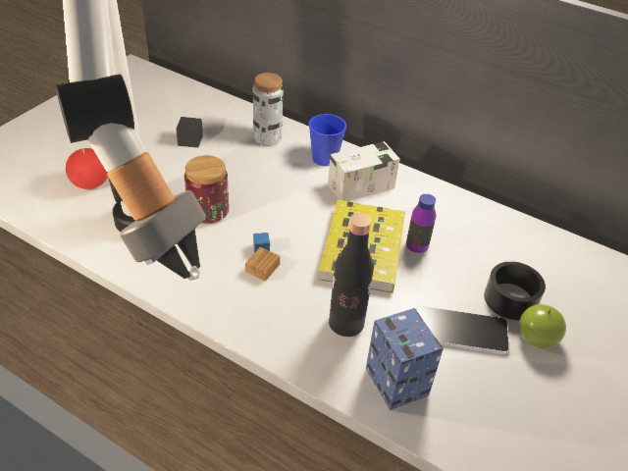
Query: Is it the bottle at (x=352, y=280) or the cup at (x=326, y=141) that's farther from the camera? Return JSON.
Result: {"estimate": "cup"}
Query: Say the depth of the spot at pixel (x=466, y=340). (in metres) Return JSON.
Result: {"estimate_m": 1.10}
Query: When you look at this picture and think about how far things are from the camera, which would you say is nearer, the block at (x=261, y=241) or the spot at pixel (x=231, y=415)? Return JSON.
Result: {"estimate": "block at (x=261, y=241)"}
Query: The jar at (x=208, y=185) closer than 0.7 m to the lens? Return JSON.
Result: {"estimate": false}
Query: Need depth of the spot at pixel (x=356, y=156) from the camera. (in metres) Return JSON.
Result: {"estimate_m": 1.33}
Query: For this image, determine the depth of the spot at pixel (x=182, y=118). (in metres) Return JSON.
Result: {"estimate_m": 1.45}
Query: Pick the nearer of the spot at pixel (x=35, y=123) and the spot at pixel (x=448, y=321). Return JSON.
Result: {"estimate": "spot at pixel (x=448, y=321)"}
